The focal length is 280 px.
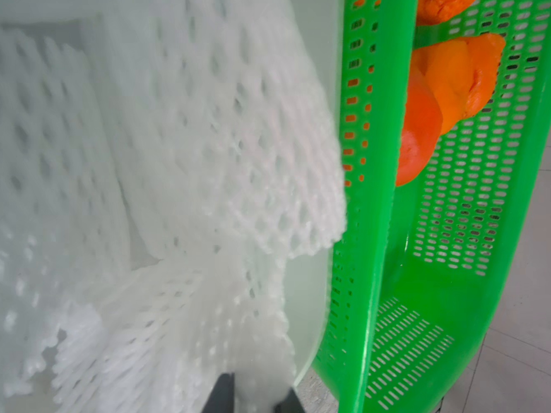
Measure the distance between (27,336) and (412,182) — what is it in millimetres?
347

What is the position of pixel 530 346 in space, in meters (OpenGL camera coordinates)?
(0.476, -0.248, -0.539)

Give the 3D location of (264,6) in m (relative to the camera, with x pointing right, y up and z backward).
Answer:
(-0.003, 0.042, -0.065)

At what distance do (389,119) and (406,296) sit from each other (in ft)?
0.936

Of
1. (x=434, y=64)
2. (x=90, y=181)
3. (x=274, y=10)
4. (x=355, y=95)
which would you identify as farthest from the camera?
(x=434, y=64)

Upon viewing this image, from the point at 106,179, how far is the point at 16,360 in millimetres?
61

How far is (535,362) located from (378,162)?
0.672 meters

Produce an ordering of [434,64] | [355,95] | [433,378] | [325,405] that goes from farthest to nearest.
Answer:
[325,405], [433,378], [434,64], [355,95]

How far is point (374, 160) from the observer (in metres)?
0.118

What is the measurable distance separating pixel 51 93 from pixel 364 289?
13.9cm

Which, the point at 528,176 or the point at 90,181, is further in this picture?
the point at 528,176

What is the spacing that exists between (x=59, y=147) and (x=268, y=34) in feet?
0.234

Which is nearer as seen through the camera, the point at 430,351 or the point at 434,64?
the point at 434,64

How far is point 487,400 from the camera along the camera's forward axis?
1.912 feet

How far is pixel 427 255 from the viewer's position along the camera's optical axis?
1.121 ft

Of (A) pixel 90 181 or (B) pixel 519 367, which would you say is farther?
(B) pixel 519 367

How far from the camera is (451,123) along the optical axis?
22.7 centimetres

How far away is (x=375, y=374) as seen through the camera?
0.773ft

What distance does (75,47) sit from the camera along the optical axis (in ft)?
0.266

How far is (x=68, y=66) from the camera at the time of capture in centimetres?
8.2

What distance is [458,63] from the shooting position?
0.213m

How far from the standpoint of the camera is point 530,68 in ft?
0.873

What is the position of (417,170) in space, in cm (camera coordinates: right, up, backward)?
(9.0, 2.1, -18.5)
